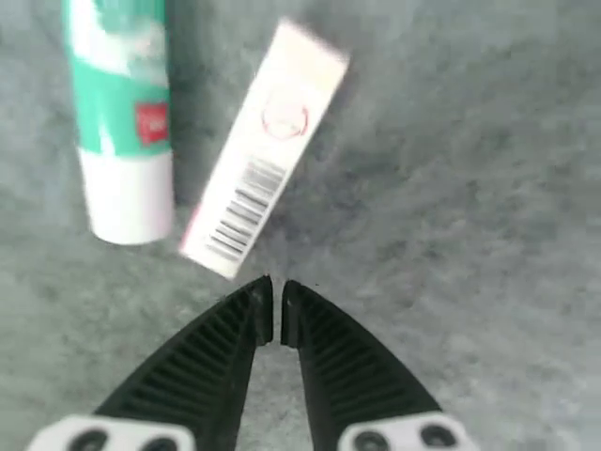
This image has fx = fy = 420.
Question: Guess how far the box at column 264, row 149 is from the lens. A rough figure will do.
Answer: 10 cm

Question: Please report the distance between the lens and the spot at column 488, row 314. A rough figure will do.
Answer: 13 cm

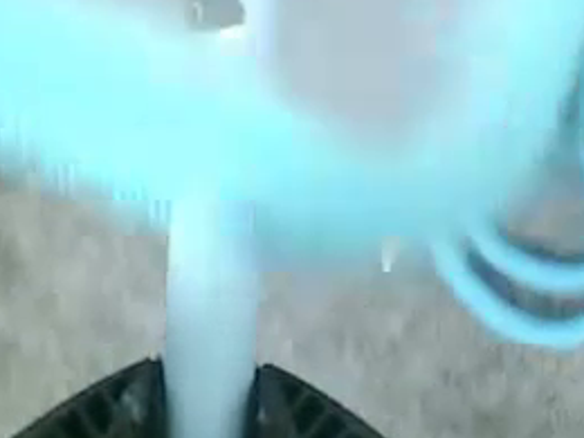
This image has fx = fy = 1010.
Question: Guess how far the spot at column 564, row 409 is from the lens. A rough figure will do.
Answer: 23 cm

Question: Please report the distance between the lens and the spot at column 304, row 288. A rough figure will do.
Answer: 22 cm

